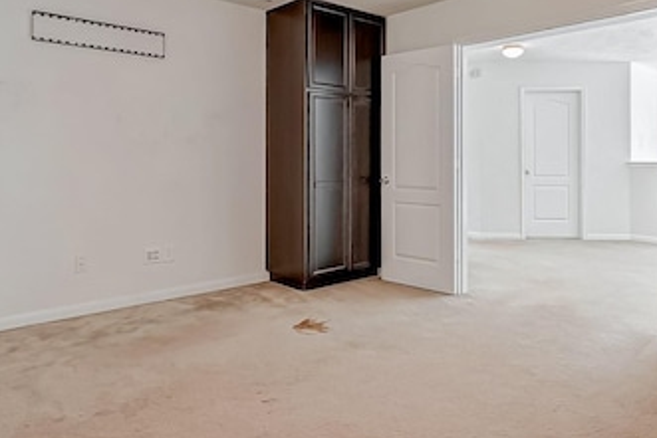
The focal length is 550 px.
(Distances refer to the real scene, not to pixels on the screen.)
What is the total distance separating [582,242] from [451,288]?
3.72 metres

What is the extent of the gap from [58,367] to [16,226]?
1.17m

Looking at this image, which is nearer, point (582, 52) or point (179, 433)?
point (179, 433)

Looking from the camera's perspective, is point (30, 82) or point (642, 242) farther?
point (642, 242)

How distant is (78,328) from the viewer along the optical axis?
379 centimetres

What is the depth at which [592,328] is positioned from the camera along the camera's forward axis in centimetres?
361

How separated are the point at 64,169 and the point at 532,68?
20.8 feet

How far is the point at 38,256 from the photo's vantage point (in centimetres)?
388

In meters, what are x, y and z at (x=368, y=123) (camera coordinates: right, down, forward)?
(0.38, -0.89, 4.97)

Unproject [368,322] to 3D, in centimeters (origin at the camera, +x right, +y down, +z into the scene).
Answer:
(28, 68, 380)

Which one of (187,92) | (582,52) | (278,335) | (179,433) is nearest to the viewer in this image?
(179,433)

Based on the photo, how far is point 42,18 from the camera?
3701 mm

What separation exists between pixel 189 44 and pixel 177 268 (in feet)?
5.95

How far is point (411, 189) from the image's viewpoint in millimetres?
4703

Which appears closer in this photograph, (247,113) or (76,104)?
(76,104)

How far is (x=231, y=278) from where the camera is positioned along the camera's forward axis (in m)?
4.86

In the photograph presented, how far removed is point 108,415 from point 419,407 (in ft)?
4.45

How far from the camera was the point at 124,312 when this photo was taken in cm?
415

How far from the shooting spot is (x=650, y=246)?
6.94 meters

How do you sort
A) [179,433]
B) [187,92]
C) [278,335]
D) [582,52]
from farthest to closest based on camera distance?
[582,52], [187,92], [278,335], [179,433]

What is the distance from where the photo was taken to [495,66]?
772 centimetres

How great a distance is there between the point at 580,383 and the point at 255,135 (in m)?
3.27

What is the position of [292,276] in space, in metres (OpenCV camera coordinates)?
(-0.29, 0.46, 4.78)
